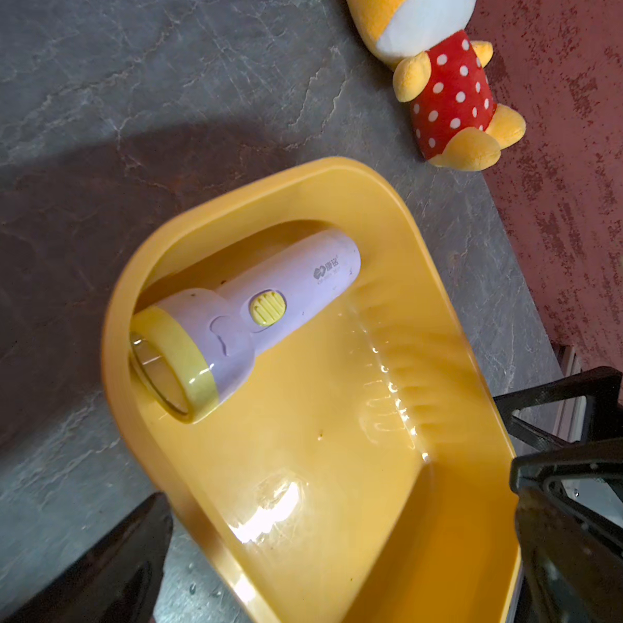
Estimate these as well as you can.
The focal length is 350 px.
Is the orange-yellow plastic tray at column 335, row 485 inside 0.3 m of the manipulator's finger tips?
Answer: yes
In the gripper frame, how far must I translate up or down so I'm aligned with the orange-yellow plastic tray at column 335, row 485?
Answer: 0.094 m down
